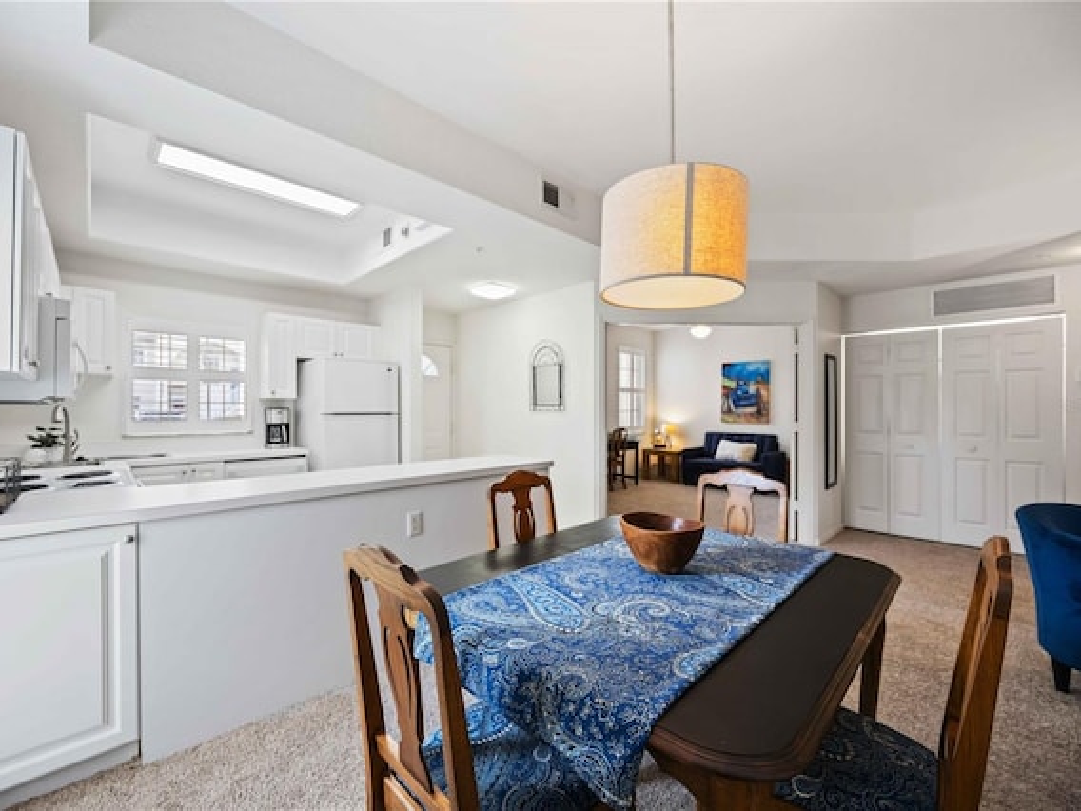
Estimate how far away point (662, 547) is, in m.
1.509
